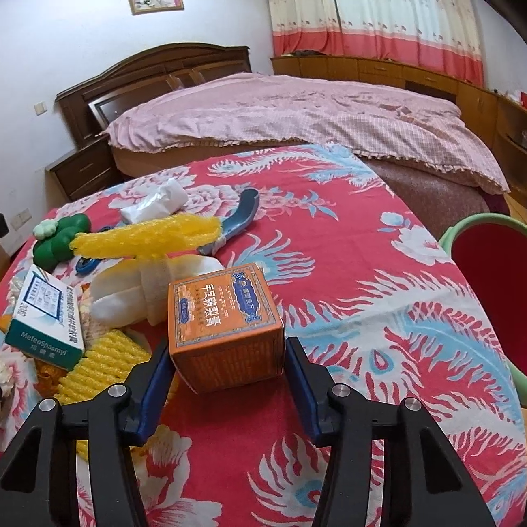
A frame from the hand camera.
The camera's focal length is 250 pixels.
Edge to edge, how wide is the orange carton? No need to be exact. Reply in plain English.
Close to 5 centimetres.
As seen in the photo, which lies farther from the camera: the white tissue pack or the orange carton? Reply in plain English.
The white tissue pack is the more distant one.
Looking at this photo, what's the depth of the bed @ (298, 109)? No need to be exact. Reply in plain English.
Close to 68 centimetres.
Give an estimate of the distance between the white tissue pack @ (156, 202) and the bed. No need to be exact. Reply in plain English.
It's about 72 centimetres.
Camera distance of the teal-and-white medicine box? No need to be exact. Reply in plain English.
Depth: 11 centimetres.
